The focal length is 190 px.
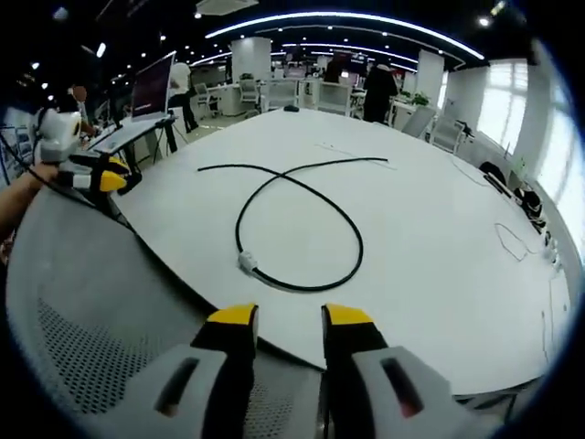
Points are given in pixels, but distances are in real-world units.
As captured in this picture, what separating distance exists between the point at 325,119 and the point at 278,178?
0.65 metres

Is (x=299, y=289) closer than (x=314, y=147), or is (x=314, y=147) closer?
(x=299, y=289)

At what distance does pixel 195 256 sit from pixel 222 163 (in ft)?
1.06

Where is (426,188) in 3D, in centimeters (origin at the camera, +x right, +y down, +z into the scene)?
(38.0, -9.2, 44.7)

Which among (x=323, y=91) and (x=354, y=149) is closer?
(x=354, y=149)

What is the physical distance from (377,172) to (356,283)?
356 mm

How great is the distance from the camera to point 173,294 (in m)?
0.23

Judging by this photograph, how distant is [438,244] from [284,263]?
0.995 ft

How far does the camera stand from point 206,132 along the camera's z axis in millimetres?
3269

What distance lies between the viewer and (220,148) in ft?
1.96

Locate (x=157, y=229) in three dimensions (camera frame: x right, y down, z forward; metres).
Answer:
(-0.274, 0.016, 0.323)

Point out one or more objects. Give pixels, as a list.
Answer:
- grey mesh chair [83, 339]
- cable [313, 190]

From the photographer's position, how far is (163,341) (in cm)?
17.5

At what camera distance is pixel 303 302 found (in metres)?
0.24

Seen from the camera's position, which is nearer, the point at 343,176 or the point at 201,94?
the point at 343,176

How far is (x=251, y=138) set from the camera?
0.66 m

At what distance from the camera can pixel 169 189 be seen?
0.42m

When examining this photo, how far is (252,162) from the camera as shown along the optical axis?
1.677ft
